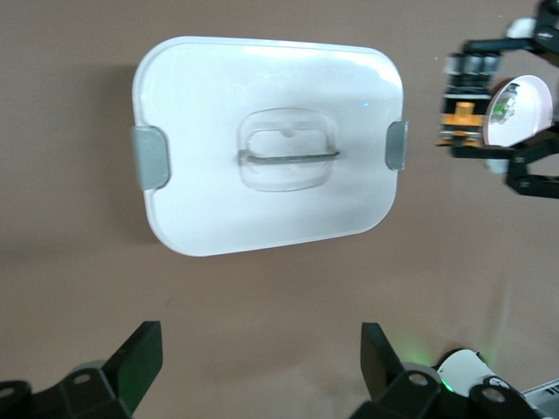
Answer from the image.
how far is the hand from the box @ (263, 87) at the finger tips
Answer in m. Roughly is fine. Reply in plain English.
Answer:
Straight-line range from the fingertips to the box @ (263, 87): 0.29 m.
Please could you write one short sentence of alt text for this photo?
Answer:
A lidded container sits on a tabletop with black robotic parts visible around the edges of the view.
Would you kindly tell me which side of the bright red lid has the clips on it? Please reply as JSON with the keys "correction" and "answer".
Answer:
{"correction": "The lid is white, not bright red.", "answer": "There is a grey clip on the left side and another on the right side."}
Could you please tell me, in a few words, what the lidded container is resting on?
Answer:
A brownish, slightly shiny surface.
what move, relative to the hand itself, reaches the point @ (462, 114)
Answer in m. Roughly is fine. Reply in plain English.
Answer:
The arm brings its fingertips to the point @ (462, 114) by translating the gripper 0.16 m to the right, 0.13 m up and 0.13 m forward.
